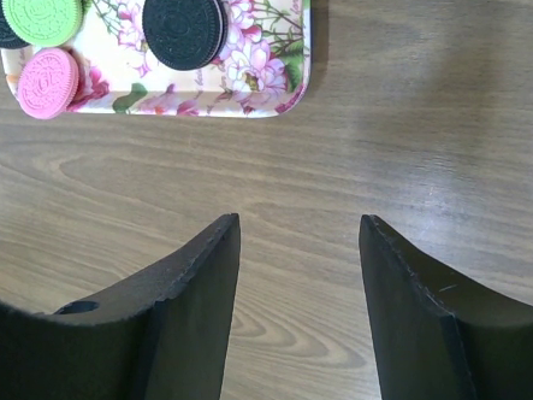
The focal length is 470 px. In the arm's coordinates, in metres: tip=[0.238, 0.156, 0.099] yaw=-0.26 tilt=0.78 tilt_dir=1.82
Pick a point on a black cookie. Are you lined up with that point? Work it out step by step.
Black cookie: pixel (183, 22)
Where the gripper would land if it went straight down: (377, 160)
Offset right in the picture ~ -0.095 m
Offset up in the picture ~ 0.066 m
Picture right, in the arm's axes = (cos(yaw), sin(yaw)) = (cos(-0.26), sin(-0.26)) = (0.966, -0.257)
Picture up, in the arm's axes = (-sin(yaw), cos(yaw)) = (0.257, 0.966)
Move = offset right * picture right + offset up * picture up = -0.095 * (0.966, -0.257) + 0.066 * (0.257, 0.966) = (-0.075, 0.088) m
Goal = tip + move = (0.238, 0.156) + (-0.075, 0.088) = (0.163, 0.244) m
Distance to move = sqrt((-0.075)**2 + 0.088**2) = 0.116 m
Lined up (within 0.02 m)? 0.116 >= 0.02, so no
